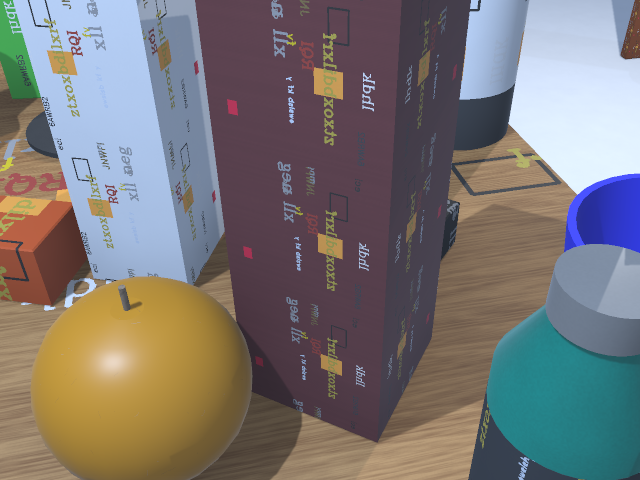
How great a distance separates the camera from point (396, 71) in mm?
180

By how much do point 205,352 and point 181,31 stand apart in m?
0.159

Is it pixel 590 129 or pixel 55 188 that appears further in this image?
pixel 590 129

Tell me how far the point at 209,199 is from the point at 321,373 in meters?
0.142

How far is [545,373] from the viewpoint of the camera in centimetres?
17.9

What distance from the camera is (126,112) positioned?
298mm

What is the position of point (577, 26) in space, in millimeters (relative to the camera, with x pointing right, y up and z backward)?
(982, 814, -2524)

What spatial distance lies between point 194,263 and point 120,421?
0.150 m

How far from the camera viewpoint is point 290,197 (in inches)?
8.84

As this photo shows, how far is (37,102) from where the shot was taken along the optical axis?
0.556m

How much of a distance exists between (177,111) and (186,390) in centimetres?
14.6

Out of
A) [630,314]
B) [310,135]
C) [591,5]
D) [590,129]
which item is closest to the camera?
[630,314]

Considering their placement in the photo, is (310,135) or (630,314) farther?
(310,135)

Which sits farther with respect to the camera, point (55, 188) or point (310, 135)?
point (55, 188)

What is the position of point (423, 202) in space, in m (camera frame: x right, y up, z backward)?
(0.038, 0.014, -0.243)

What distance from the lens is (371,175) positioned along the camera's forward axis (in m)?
0.204

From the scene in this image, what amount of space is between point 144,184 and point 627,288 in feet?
0.743

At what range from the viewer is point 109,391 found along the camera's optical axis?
0.718 feet

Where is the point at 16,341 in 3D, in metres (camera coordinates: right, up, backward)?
(-0.152, -0.051, -0.331)

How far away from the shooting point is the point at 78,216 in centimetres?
34.3

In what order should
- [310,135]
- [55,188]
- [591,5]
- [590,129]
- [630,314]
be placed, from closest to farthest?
[630,314], [310,135], [55,188], [590,129], [591,5]

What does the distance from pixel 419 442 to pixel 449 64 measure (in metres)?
0.155

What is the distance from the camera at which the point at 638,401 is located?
17.2 centimetres
